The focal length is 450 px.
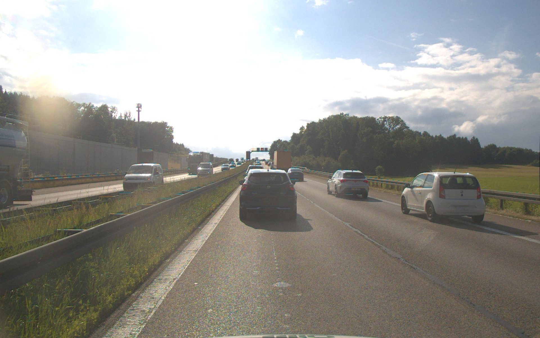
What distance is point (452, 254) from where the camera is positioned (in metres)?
8.48

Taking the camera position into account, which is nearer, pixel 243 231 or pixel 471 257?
pixel 471 257

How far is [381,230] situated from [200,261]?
5.57 meters

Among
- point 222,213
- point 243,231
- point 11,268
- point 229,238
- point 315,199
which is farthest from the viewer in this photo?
point 315,199

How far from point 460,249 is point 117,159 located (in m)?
77.3

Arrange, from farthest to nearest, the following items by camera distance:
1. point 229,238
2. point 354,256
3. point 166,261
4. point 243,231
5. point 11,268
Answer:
point 243,231
point 229,238
point 354,256
point 166,261
point 11,268

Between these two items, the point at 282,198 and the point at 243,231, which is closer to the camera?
the point at 243,231

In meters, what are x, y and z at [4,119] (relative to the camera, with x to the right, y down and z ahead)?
(-11.53, -1.90, 19.42)

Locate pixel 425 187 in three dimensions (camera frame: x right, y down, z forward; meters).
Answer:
(4.83, 0.65, 14.56)

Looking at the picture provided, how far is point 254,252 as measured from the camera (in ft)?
27.3

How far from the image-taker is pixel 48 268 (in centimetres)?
468

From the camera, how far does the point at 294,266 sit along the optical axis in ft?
23.9

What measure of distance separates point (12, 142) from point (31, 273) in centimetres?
1772

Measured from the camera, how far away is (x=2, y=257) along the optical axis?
426 cm

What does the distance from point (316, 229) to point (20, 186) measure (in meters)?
14.9

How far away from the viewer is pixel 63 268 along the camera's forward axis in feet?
16.4

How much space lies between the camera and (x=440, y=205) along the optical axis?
44.0 feet

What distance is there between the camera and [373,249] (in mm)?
8802

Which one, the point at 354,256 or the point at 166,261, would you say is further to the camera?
the point at 354,256

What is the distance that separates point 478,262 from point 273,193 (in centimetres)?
644

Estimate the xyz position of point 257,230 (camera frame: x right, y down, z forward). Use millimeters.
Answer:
(-420, 1511, 11220)

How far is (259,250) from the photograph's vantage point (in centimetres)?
856

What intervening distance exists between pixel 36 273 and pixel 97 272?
100cm
